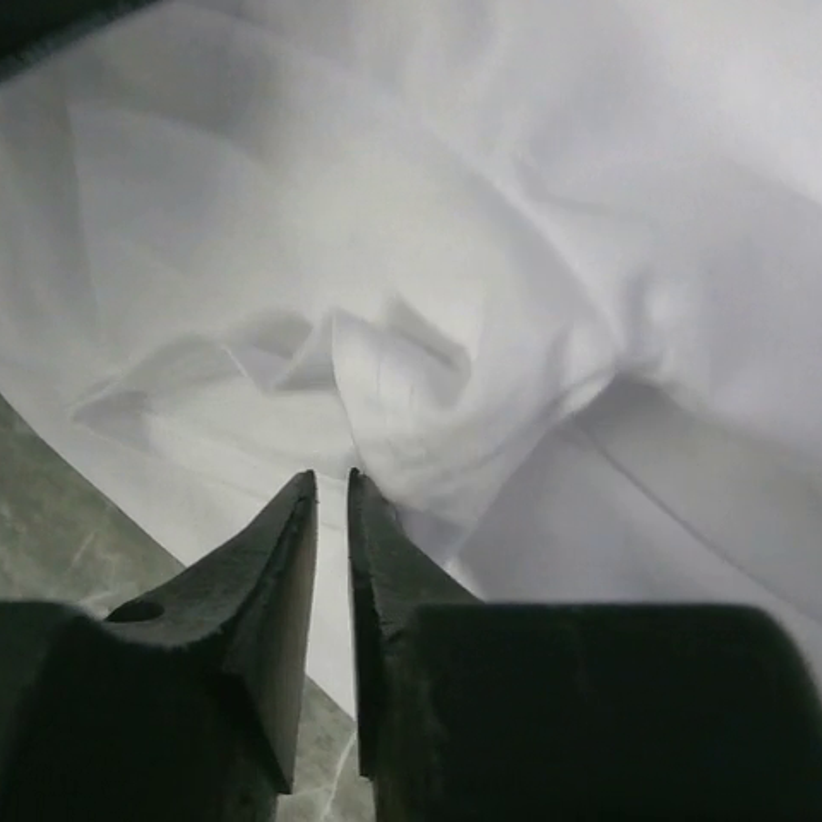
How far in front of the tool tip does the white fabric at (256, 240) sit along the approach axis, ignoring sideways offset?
Looking down the gripper's axis, the fingertips are behind the white fabric at (256, 240) by 7.6 centimetres.
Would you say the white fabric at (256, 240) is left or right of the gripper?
The lateral correction needed for the white fabric at (256, 240) is to the left.
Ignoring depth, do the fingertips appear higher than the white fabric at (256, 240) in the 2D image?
No.
